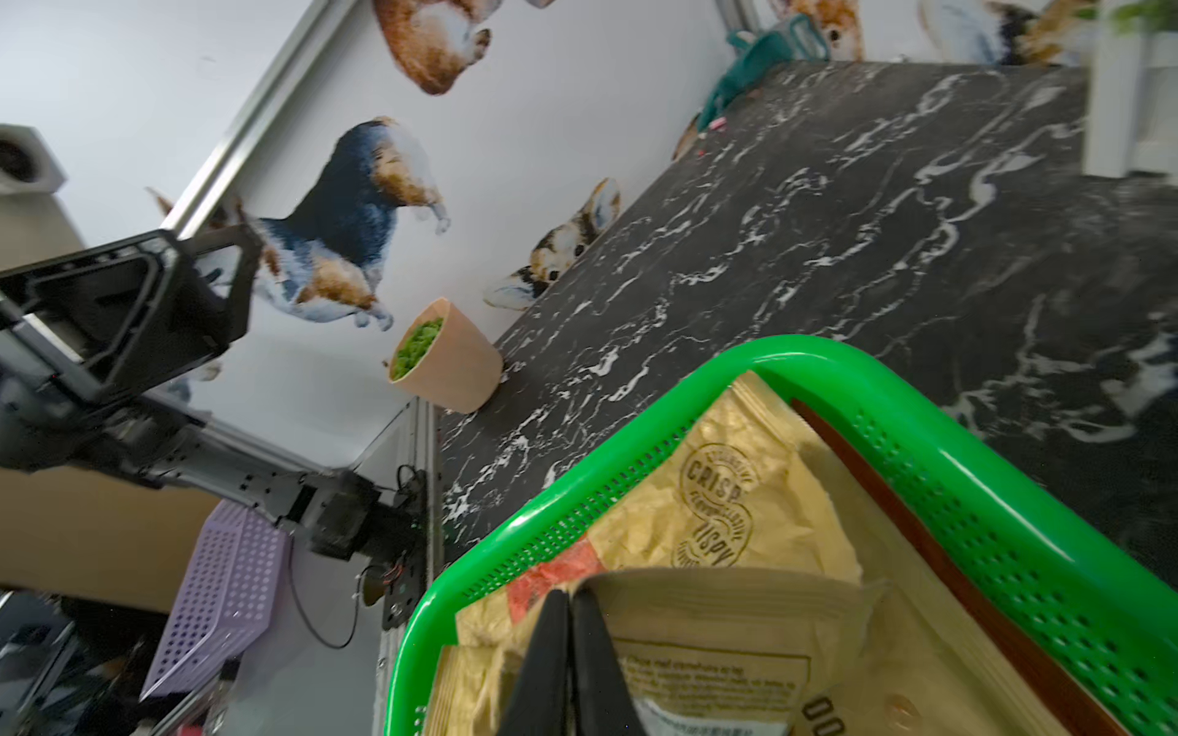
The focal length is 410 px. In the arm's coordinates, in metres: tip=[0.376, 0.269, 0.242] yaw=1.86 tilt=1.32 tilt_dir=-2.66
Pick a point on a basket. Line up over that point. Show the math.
Basket: at (1020, 560)
Spot straight below the gripper: (823, 733)
Gap right in the picture ≈ 0.102 m
Gap up in the picture ≈ 0.032 m
Picture right, in the arm's axes = (cos(yaw), sin(yaw)) = (cos(1.86), sin(1.86)) = (-0.285, 0.958)
Picture up, in the arm's axes = (-sin(yaw), cos(yaw)) = (-0.958, -0.285)
Move = gap right × picture right + gap up × picture up = 0.102 × (-0.285, 0.958) + 0.032 × (-0.958, -0.285) = (-0.060, 0.089) m
Goal = tip + move = (0.376, 0.269) + (-0.060, 0.089) = (0.316, 0.358) m
Length of the move = √((-0.060)² + 0.089²) = 0.107 m
Already lined up (within 0.02 m)? 0.107 ≥ 0.02, so no
